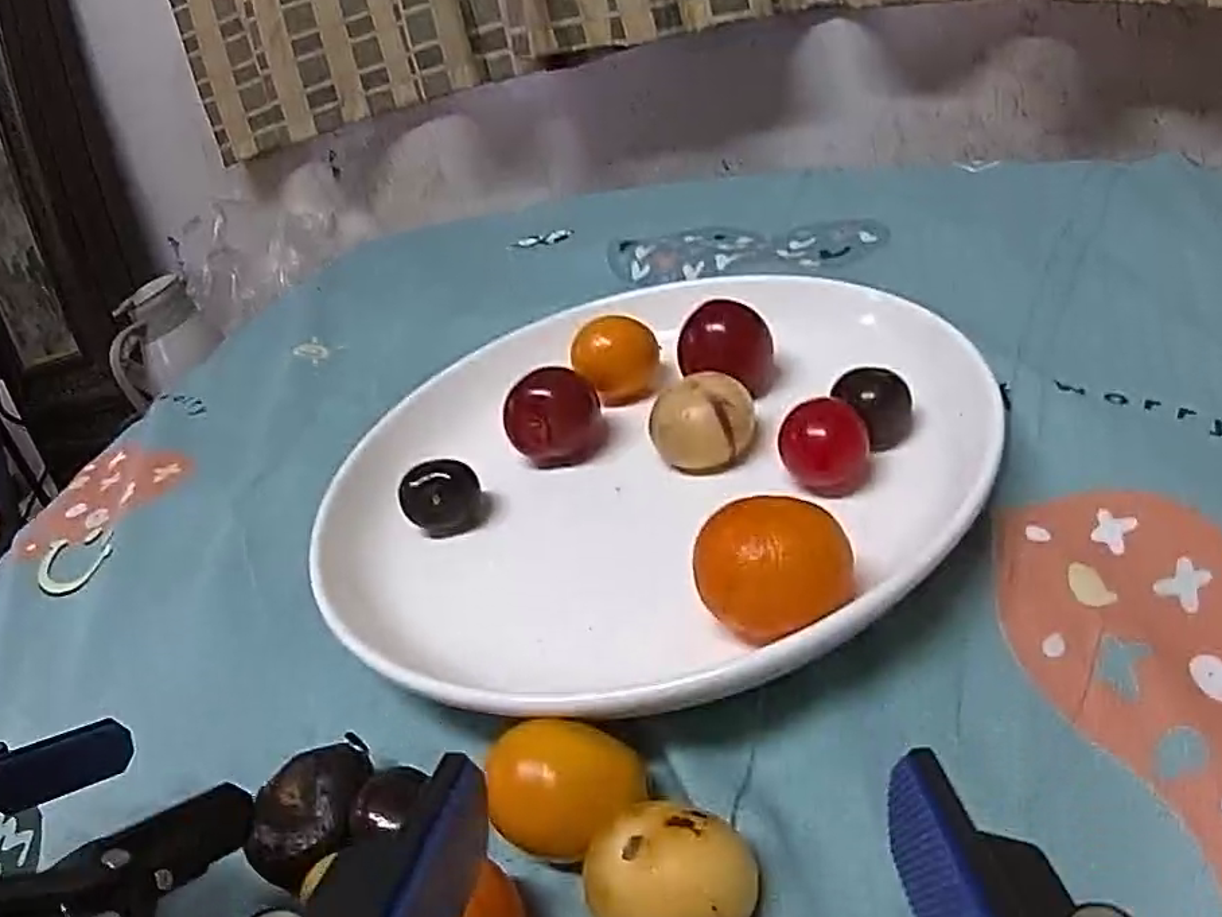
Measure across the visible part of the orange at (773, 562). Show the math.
Physical size ≈ 4.4 cm
Edge pixels: (700, 599), (843, 527)
Apparent size = √((843 − 700)² + (599 − 527)²) = 160 px
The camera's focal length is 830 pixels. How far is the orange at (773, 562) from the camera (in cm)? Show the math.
Distance from the camera = focal length × physical size ÷ apparent size = 830 × 4.4 ÷ 160 = 22.8 cm
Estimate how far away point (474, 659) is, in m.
0.261
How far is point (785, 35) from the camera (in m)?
0.876
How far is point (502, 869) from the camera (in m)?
0.205
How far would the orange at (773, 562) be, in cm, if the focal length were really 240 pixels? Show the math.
Distance from the camera = focal length × physical size ÷ apparent size = 240 × 4.4 ÷ 160 = 6.6 cm
